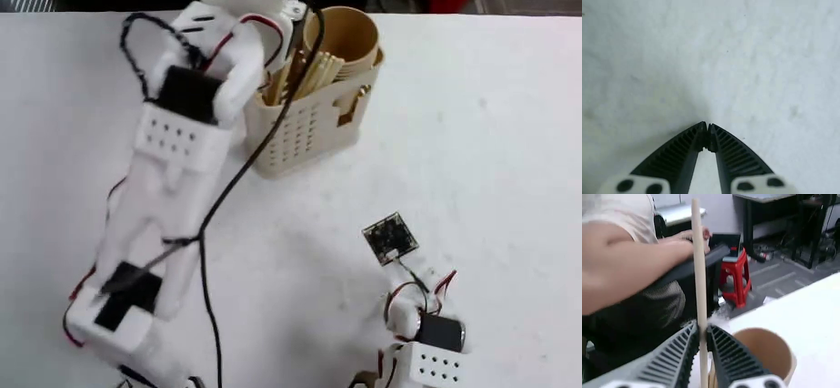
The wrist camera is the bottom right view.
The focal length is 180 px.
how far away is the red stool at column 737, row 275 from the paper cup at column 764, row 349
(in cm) 119.4 cm
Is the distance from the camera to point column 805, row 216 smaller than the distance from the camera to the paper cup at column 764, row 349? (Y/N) N
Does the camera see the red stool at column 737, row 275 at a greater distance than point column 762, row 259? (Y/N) N
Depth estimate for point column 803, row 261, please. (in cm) 188.3 cm
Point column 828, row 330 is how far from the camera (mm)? 409 mm
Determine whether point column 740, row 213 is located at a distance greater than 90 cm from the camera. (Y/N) Y
